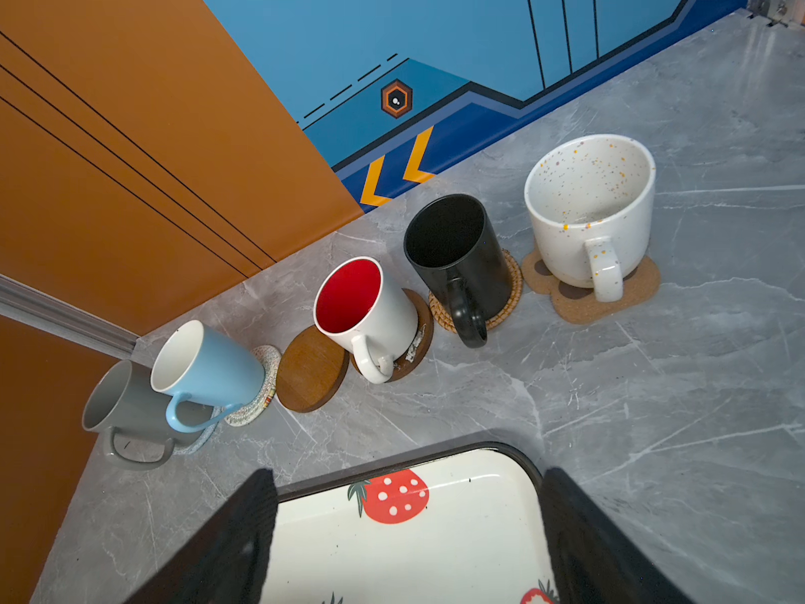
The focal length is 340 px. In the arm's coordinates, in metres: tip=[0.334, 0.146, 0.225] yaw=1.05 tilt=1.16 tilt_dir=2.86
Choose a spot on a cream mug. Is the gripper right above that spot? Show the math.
Cream mug: at (590, 185)
Spot straight below the gripper: (548, 527)
Offset right in the picture ≈ 0.102 m
Offset up in the picture ≈ 0.240 m
Picture right, in the arm's axes = (cos(yaw), sin(yaw)) = (cos(1.05), sin(1.05)) = (0.498, 0.867)
Picture up, in the arm's axes = (-sin(yaw), cos(yaw)) = (-0.867, 0.498)
Move = offset right × picture right + offset up × picture up = 0.102 × (0.498, 0.867) + 0.240 × (-0.867, 0.498) = (-0.157, 0.208) m
Target = tip + move = (0.334, 0.146) + (-0.157, 0.208) = (0.177, 0.354) m
Length of the move = √((-0.157)² + 0.208²) = 0.261 m
Lined up (within 0.02 m)? 0.261 ≥ 0.02, so no
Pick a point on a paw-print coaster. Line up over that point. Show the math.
Paw-print coaster: at (576, 305)
Spot straight below the gripper: (548, 527)
Offset right in the picture ≈ 0.063 m
Offset up in the picture ≈ 0.159 m
Picture right, in the arm's axes = (cos(yaw), sin(yaw)) = (cos(1.05), sin(1.05)) = (0.498, 0.867)
Picture up, in the arm's axes = (-sin(yaw), cos(yaw)) = (-0.867, 0.498)
Move = offset right × picture right + offset up × picture up = 0.063 × (0.498, 0.867) + 0.159 × (-0.867, 0.498) = (-0.106, 0.134) m
Target = tip + move = (0.334, 0.146) + (-0.106, 0.134) = (0.228, 0.280) m
Length of the move = √((-0.106)² + 0.134²) = 0.171 m
Lined up before moving (within 0.02 m)? 0.171 ≥ 0.02, so no
